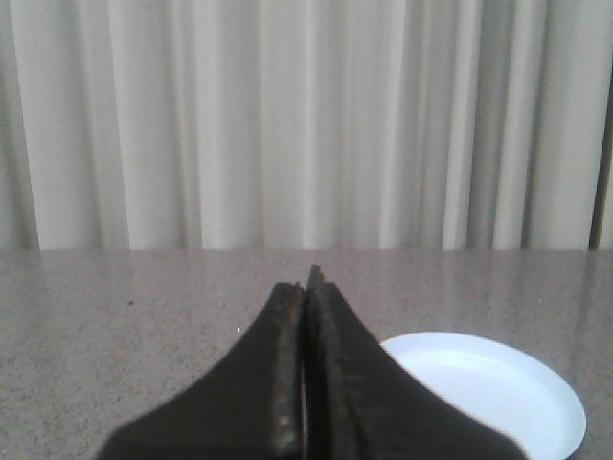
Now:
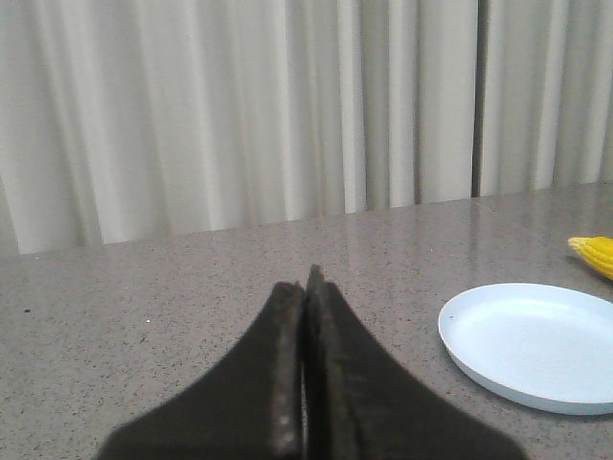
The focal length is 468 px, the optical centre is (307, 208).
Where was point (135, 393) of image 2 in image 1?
hidden
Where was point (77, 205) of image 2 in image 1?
[185, 209]
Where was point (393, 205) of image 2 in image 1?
[496, 247]
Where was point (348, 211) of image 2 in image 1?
[446, 247]
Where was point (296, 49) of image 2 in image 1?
[411, 78]
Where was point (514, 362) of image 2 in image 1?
out of view
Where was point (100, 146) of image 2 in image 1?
[213, 156]
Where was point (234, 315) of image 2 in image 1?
hidden
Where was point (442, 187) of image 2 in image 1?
[553, 235]
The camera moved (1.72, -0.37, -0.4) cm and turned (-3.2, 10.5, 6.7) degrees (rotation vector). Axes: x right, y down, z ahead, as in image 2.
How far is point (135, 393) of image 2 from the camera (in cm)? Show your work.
Match in image 1: hidden, so can't triangulate
Estimated depth ≈ 41.6 cm
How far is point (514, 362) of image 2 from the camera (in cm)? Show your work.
Match in image 1: out of view, so can't triangulate
Estimated depth ≈ 41.6 cm
